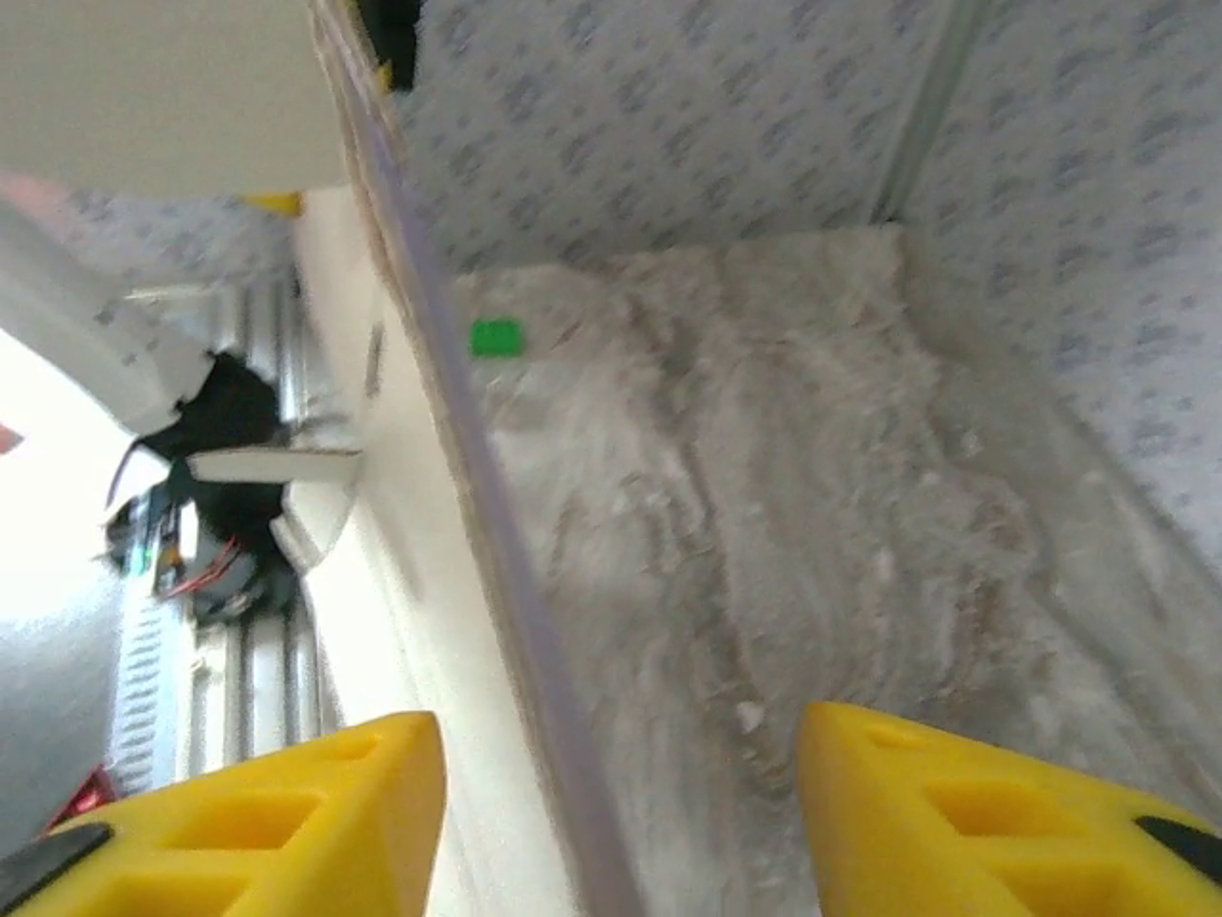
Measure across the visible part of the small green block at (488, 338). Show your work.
Actual size ≈ 5.1 cm
Edge pixels: (470, 338), (524, 338)
Size in the image = 524 - 470 = 54 px
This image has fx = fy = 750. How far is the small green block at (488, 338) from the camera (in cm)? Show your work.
Distance = focal length × actual size / size in the image = 750 × 5.1 / 54 = 70.8 cm
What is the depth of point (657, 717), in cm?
52.5
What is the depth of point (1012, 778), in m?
0.070
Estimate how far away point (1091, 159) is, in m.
0.687
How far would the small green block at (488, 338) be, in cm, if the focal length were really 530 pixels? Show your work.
Distance = focal length × actual size / size in the image = 530 × 5.1 / 54 = 50.1 cm
